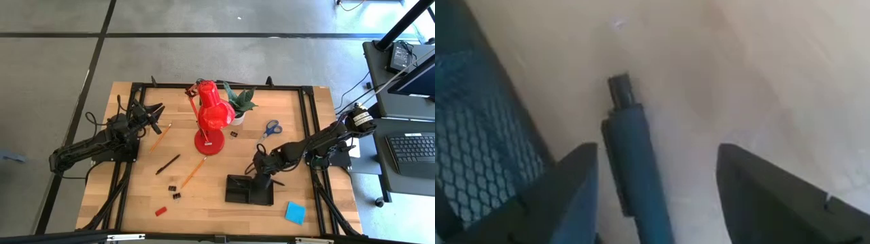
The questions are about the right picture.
Can you estimate how far the spot at <585, 102> is from the dark pen at <642, 198>?
1.3 inches

I'm wondering how far the spot at <697, 31> is from the spot at <586, 214>.
2.2 inches

Is the spot at <791, 185> in front of the dark pen at <642, 198>, as seen from the camera?
Yes

how far between the spot at <847, 93> and the spot at <754, 36>
1.1 inches

Compared with the spot at <754, 36>, is the spot at <586, 214> closer to the camera?
Yes

